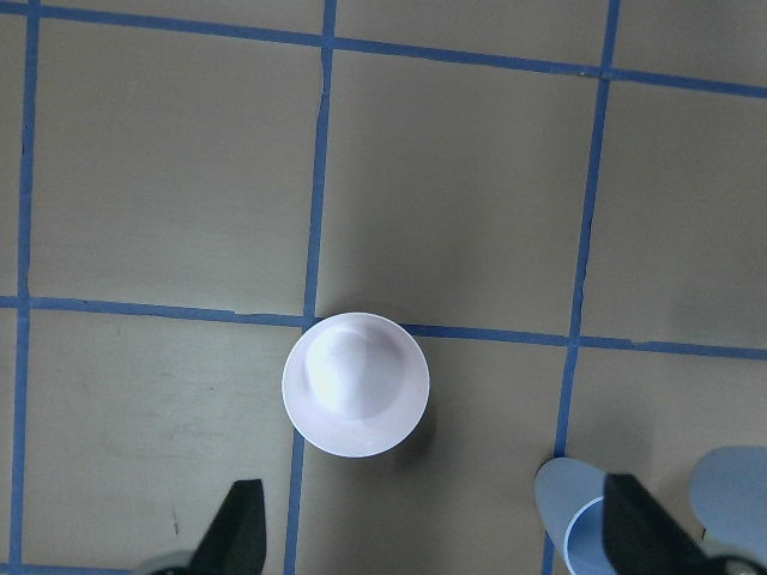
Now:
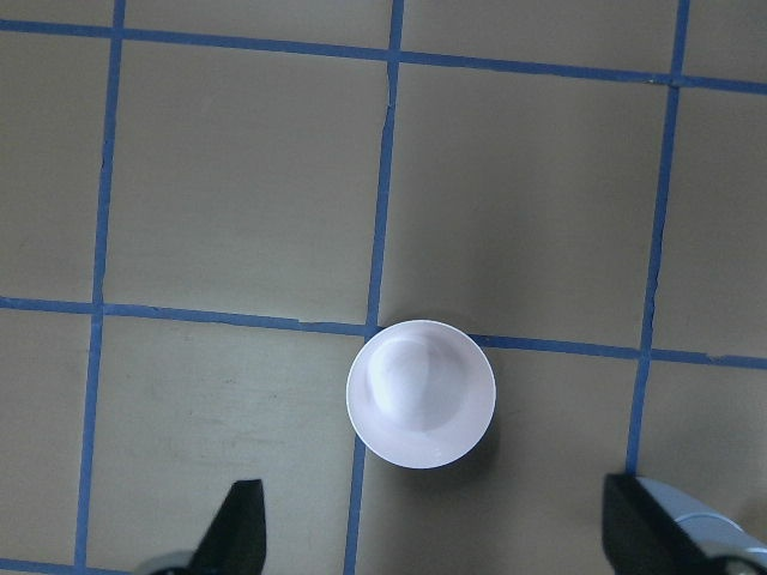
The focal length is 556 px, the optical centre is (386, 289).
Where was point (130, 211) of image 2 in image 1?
[54, 201]
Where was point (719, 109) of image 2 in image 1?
[648, 102]
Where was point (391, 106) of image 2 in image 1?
[325, 94]
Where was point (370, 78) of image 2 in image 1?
[303, 64]
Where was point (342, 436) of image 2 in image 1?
[281, 426]
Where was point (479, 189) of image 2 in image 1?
[415, 180]
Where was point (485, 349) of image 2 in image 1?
[420, 338]
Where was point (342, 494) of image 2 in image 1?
[281, 482]
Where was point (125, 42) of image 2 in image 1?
[42, 20]
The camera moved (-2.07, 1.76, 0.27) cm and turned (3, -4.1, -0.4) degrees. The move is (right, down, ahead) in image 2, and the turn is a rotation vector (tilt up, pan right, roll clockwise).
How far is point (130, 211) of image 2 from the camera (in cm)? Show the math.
In image 1: (54, 201)
Lens distortion: small
Corrected for the turn = (54, 201) rotated by (-3, 4.1, 0.4) degrees = (108, 231)
Shift in x = 108 - 130 = -22 px
Pixels from centre = 108 - 386 = -278 px
Depth = (focal length · move right - pixels from centre · move ahead) / shift = (556 · (-2.07) - (-278) · 0.27) / (-22) = (-1150.92 - (-75.06)) / (-22) = -1075.86 / (-22) = 48.9 cm
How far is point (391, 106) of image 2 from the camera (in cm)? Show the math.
In image 1: (325, 94)
Lens distortion: small
Corrected for the turn = (325, 94) rotated by (-3, 4.1, 0.4) degrees = (367, 127)
Shift in x = 367 - 391 = -24 px
Pixels from centre = 367 - 386 = -19 px
Depth = (focal length · move right - pixels from centre · move ahead) / shift = (556 · (-2.07) - (-19) · 0.27) / (-24) = (-1150.92 - (-5.13)) / (-24) = -1145.79 / (-24) = 47.7 cm
